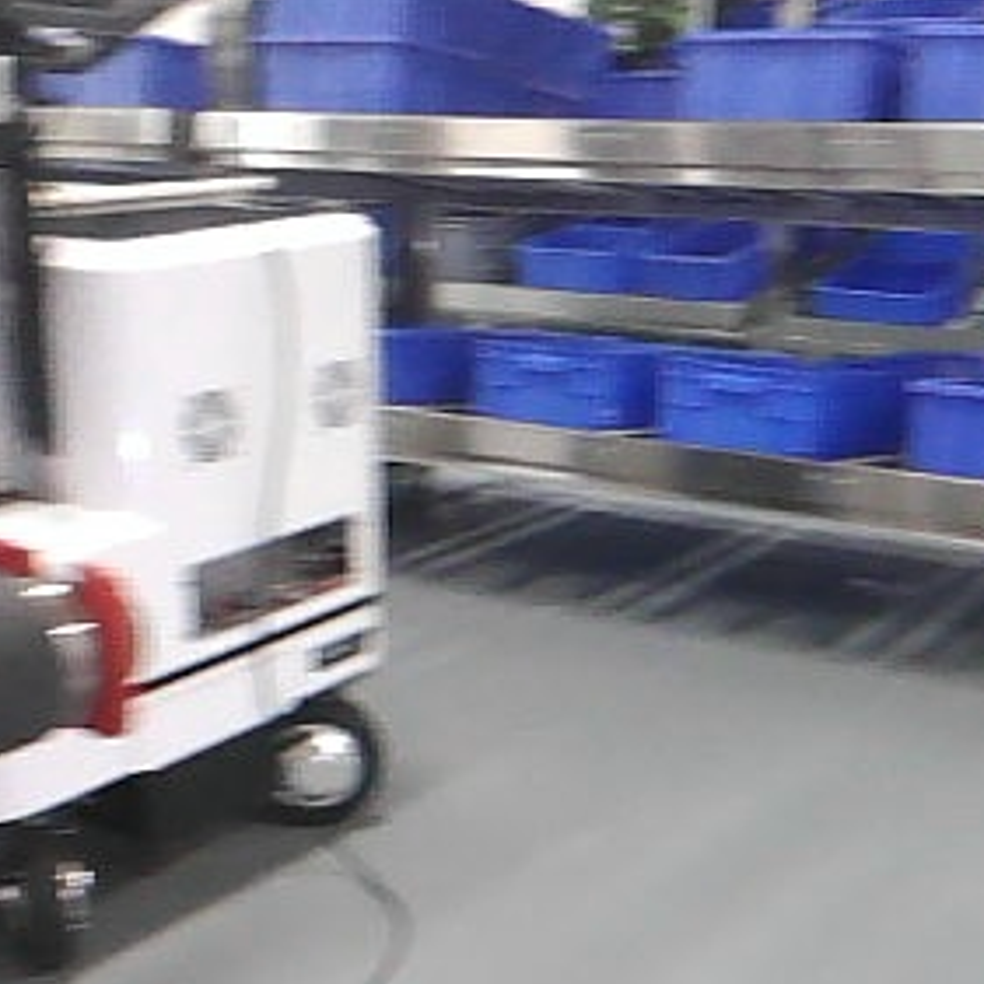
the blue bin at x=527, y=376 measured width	6.5 in
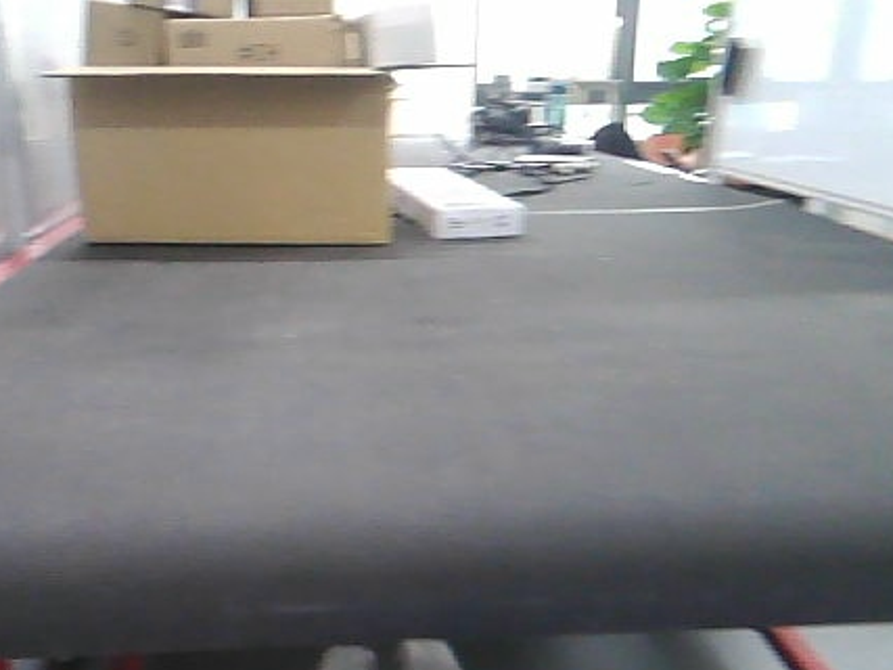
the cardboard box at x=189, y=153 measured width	9.6 in
